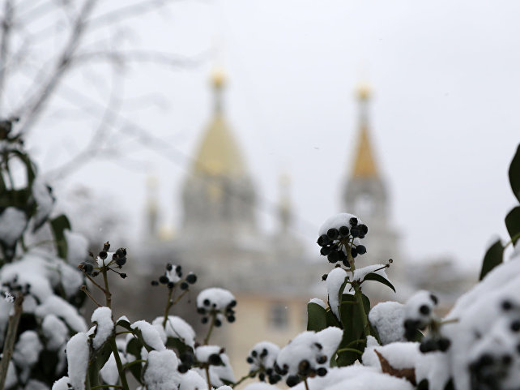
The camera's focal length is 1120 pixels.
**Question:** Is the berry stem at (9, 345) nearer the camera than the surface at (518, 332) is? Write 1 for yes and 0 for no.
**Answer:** 0

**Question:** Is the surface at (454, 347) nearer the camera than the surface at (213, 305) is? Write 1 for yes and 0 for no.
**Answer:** 1

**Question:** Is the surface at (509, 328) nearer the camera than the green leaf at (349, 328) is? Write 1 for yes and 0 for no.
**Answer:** 1

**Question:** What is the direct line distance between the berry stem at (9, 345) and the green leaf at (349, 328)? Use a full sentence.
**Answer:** The straight-line distance between the berry stem at (9, 345) and the green leaf at (349, 328) is 370 millimetres.

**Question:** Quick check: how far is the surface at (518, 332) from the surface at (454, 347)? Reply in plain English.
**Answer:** Straight-line distance, the surface at (518, 332) to the surface at (454, 347): 58 millimetres.

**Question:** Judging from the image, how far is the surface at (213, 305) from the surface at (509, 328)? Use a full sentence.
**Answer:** Going straight from the surface at (213, 305) to the surface at (509, 328) covers 468 millimetres.

